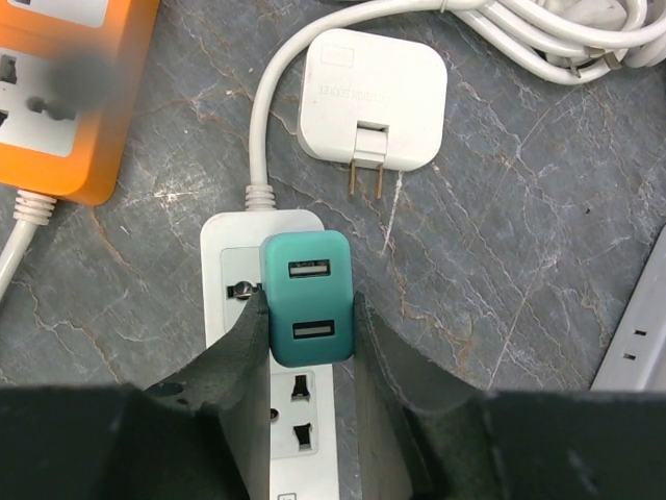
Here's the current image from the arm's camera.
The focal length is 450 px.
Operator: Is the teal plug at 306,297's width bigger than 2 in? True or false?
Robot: false
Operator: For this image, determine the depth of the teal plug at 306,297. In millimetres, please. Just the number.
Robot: 132
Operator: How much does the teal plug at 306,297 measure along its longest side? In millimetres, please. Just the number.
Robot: 40
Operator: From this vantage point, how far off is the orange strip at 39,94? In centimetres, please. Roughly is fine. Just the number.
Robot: 16
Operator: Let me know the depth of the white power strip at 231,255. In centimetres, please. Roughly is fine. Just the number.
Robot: 17
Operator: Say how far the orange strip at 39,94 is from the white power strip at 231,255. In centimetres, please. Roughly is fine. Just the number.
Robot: 9
